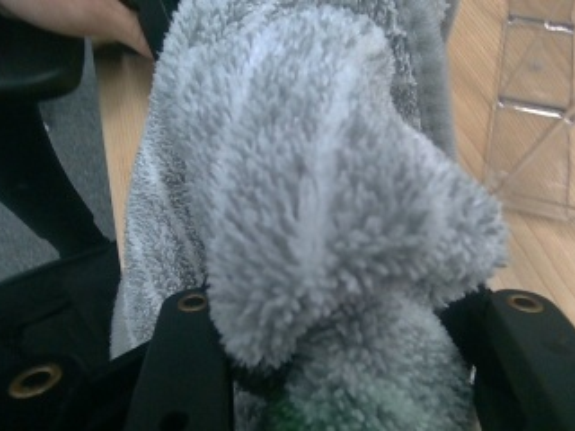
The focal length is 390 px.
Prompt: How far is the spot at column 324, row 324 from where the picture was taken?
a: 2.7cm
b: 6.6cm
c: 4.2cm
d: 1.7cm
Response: b

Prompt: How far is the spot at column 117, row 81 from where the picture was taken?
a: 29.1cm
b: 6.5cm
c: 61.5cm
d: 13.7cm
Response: a

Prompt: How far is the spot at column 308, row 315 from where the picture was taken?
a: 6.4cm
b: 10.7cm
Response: a

